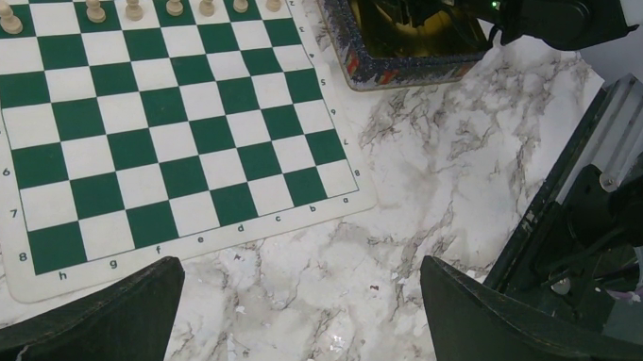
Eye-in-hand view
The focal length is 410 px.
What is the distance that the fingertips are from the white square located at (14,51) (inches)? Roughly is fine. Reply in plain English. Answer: The gap from the gripper tips to the white square located at (14,51) is around 15 in.
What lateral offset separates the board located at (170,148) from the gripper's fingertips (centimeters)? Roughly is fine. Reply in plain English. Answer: The lateral shift required before the jaws line up with the board located at (170,148) is 13 cm left.
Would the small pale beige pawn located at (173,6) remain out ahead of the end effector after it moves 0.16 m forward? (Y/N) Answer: Y.
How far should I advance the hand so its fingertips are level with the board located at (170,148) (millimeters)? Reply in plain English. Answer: To be level with the board located at (170,148), the gripper must still advance 213 mm.
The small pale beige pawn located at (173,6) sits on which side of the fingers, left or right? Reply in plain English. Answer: To grasp the small pale beige pawn located at (173,6), the jaws have to slide left.
